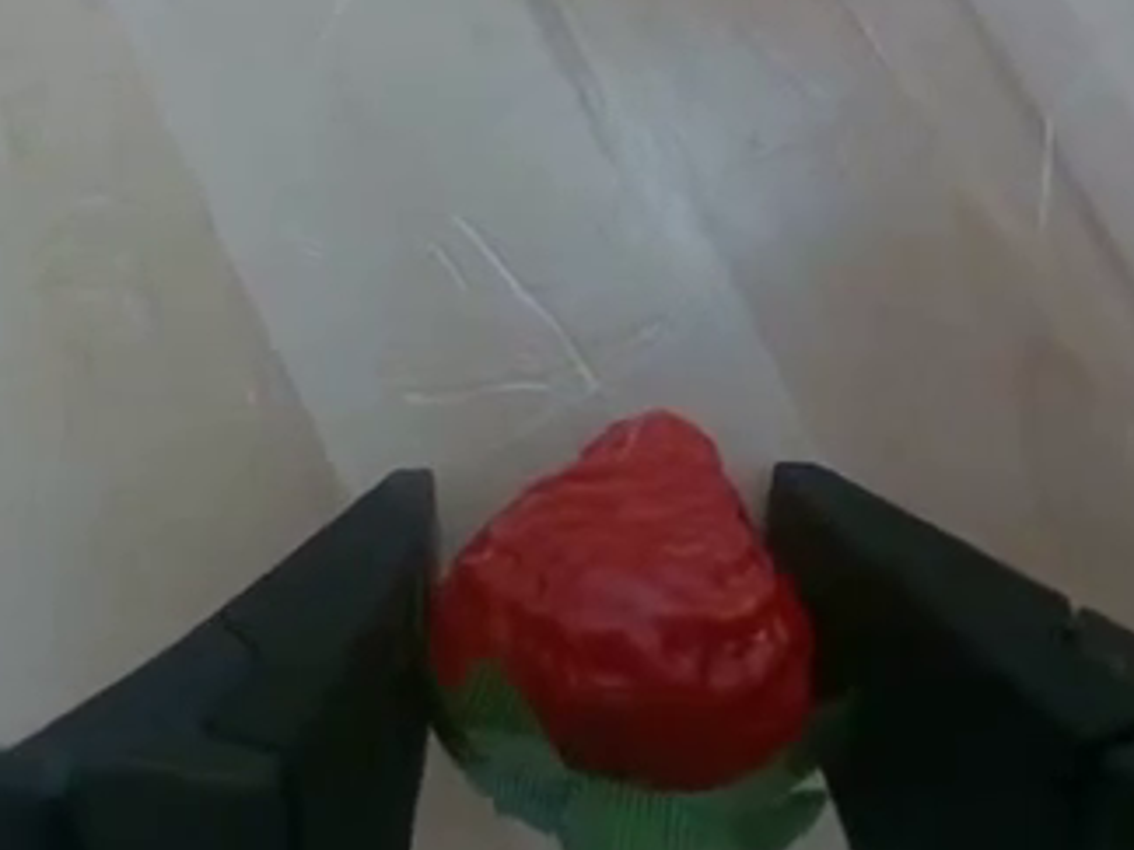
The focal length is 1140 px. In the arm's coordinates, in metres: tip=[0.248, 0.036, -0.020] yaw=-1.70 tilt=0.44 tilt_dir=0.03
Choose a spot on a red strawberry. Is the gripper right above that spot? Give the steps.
Red strawberry: at (617, 603)
Where the gripper would land: (610, 508)
Offset right in the image: about 0.000 m
Offset up in the image: about -0.005 m
Image right, in the arm's axes = (cos(yaw), sin(yaw)) = (cos(-1.70), sin(-1.70)) = (-0.129, -0.992)
Image up, in the arm's axes = (-sin(yaw), cos(yaw)) = (0.992, -0.129)
Move = offset right * image right + offset up * image up = 0.000 * (-0.129, -0.992) + (-0.005) * (0.992, -0.129) = (-0.005, 0.001) m
Goal = tip + move = (0.248, 0.036) + (-0.005, 0.001) = (0.243, 0.037) m
Length of the move = sqrt((-0.005)^2 + 0.001^2) = 0.005 m
Lined up (within 0.02 m)? 0.005 < 0.02, so yes
